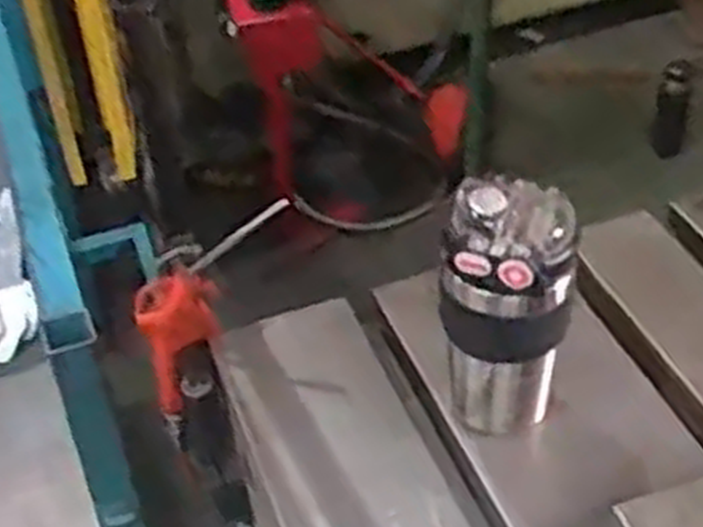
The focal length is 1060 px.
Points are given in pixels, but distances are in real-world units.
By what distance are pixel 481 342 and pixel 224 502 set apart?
0.882 ft

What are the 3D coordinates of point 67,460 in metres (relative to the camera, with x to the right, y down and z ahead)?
(-0.318, 0.221, 1.168)

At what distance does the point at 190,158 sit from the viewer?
2.223 meters

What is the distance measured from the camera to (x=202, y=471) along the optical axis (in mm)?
845

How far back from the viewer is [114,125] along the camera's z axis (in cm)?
71.6

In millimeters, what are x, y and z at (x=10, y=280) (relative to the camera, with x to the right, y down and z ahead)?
(-413, 20, 1261)

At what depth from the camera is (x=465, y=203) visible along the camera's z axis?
0.653 m

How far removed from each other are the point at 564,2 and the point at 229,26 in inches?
38.72

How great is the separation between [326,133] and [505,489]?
177.5 centimetres

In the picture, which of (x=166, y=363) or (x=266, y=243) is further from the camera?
(x=266, y=243)

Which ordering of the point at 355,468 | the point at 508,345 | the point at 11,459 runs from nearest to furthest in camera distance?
1. the point at 508,345
2. the point at 355,468
3. the point at 11,459

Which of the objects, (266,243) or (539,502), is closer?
(539,502)

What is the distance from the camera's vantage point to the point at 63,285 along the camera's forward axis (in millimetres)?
831

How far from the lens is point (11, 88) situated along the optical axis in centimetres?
120.9

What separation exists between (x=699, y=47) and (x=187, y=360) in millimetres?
2023

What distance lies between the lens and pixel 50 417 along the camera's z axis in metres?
1.192

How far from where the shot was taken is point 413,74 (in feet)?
8.070

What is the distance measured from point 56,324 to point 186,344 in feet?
0.349

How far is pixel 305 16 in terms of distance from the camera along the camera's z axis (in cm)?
181.1

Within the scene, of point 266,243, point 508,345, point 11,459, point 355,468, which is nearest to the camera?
point 508,345

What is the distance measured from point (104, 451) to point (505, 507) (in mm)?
349

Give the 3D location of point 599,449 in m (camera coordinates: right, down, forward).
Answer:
(0.165, 0.124, 0.717)
